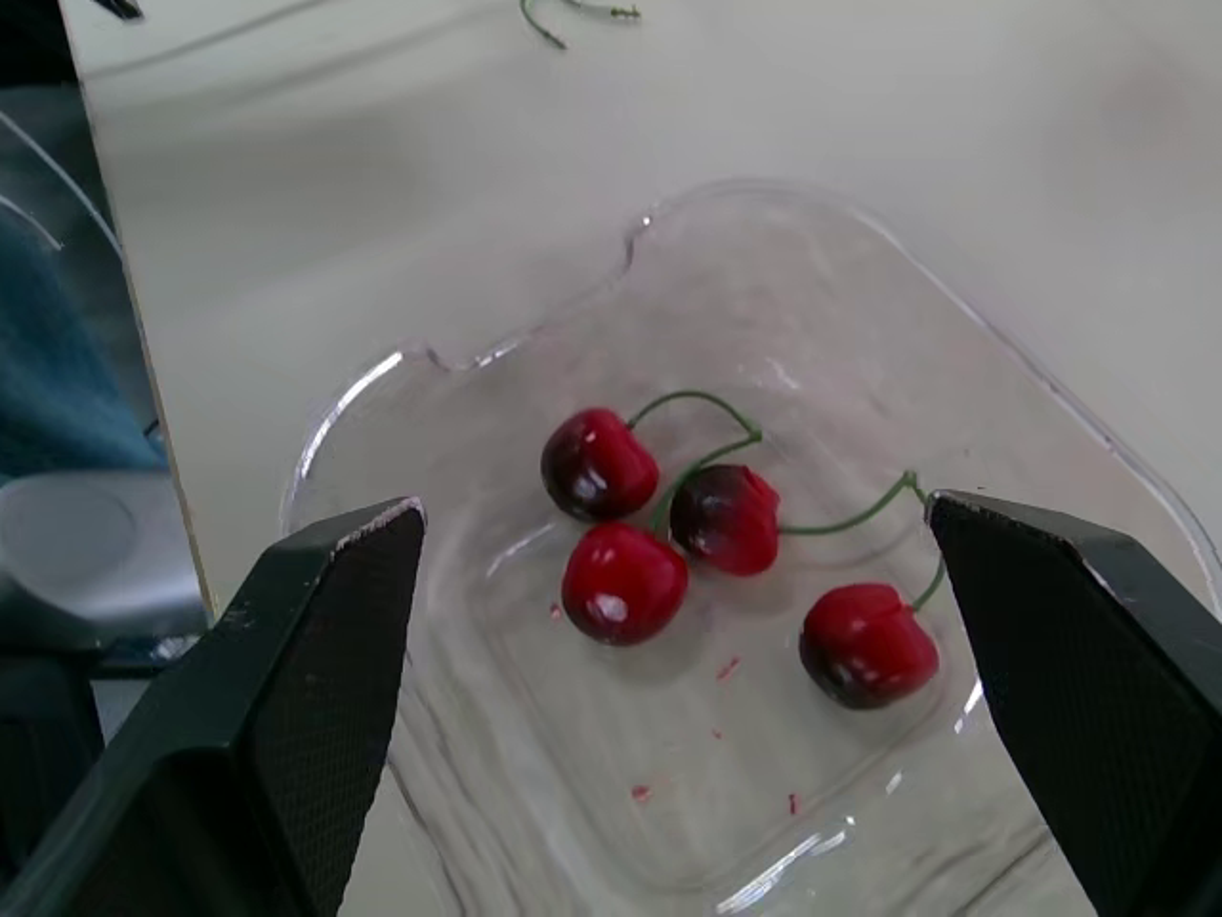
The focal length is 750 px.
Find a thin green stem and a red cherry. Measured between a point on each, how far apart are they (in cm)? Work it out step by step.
Thin green stem: pixel (753, 438), depth ≈ 22.6 cm
Red cherry: pixel (625, 581), depth ≈ 19.3 cm
Gap across the image ≈ 5.4 cm
Depth gap = 22.6 - 19.3 = 3.3 cm
Straight-line distance = √(gap across the image² + depth gap²) = √(5.4² + 3.3²) = 6.3 cm
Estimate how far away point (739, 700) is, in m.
0.198
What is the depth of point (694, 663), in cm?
20.3
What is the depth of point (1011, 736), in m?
0.083
